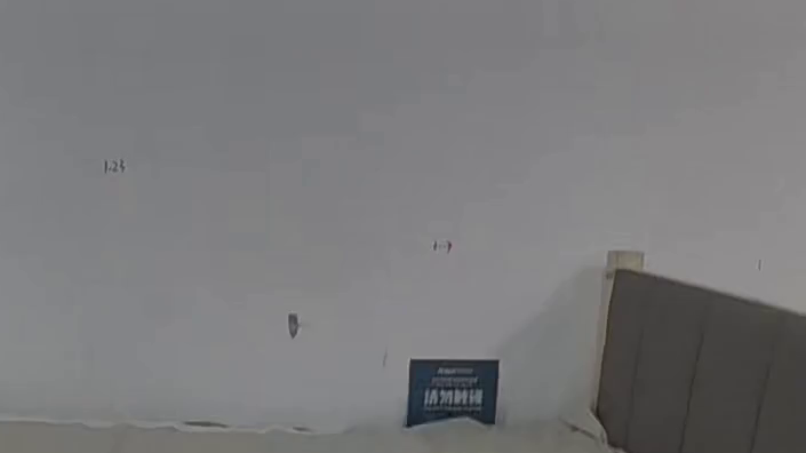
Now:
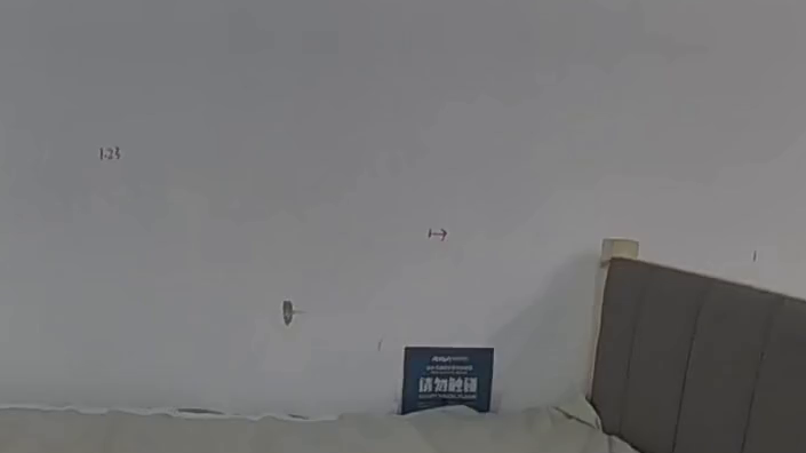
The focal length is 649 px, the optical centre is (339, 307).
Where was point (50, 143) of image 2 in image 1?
[55, 155]
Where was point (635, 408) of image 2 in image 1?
[640, 423]
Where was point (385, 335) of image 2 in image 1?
[390, 347]
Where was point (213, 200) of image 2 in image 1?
[218, 213]
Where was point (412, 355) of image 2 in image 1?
[417, 367]
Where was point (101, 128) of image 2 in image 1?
[105, 140]
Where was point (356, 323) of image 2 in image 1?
[359, 335]
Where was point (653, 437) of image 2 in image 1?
[658, 450]
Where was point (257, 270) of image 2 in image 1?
[262, 283]
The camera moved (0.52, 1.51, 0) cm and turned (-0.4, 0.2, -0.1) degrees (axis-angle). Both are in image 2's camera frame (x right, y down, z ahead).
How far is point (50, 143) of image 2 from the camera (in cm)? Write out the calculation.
Same point in image 1: (55, 155)
Lens distortion: too large to triangulate
Estimated depth ≈ 111.0 cm
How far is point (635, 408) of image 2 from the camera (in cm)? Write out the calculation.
Same point in image 1: (640, 423)
Lens distortion: too large to triangulate
Estimated depth ≈ 96.4 cm
